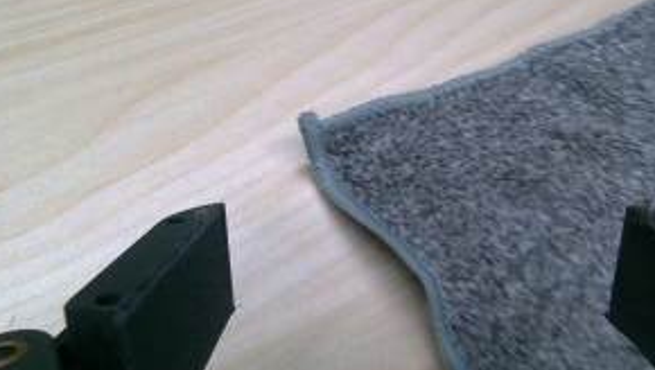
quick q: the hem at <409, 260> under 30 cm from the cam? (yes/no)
yes

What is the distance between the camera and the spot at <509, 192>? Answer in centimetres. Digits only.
15.0

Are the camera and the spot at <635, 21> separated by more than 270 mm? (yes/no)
no

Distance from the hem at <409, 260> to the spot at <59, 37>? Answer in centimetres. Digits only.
13.7

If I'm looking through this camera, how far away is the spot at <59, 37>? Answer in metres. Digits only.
0.174

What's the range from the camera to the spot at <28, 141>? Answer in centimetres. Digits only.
15.2

